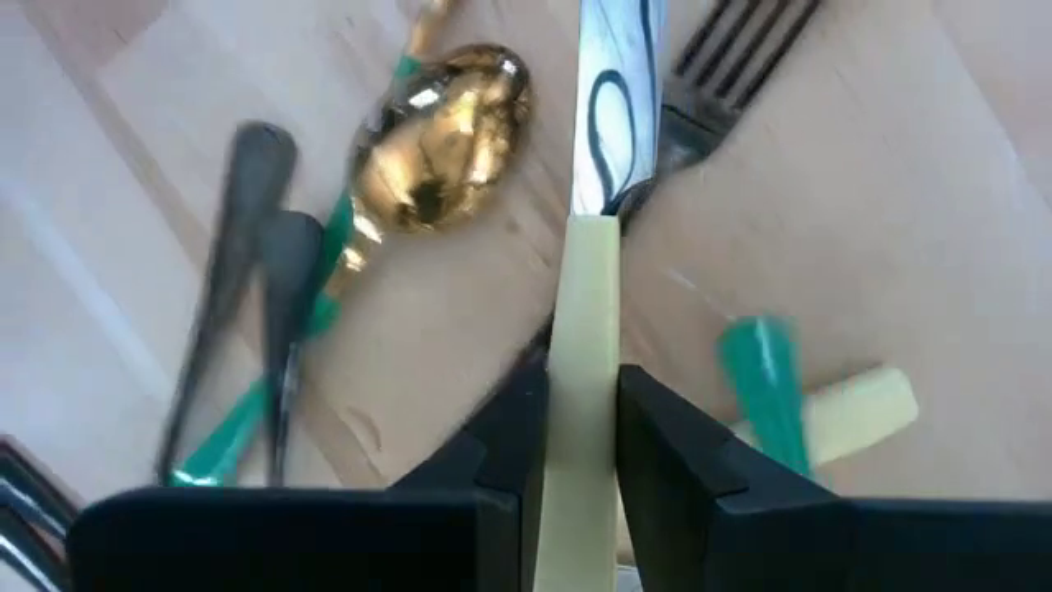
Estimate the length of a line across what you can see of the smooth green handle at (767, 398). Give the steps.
Real span ≈ 1.9 cm
Opposite edges: (740, 402), (800, 394)
Span in pixels = √((800 − 740)² + (402 − 394)²) = 61 px
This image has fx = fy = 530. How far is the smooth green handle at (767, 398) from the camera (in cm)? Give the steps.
Distance = focal length × real span / span in pixels = 530 × 1.9 / 61 = 16.5 cm
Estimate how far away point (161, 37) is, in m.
0.17
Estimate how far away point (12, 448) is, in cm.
19.7
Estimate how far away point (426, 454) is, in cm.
18.4
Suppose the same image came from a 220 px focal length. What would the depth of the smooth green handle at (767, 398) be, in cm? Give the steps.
Distance = focal length × real span / span in pixels = 220 × 1.9 / 61 = 6.9 cm
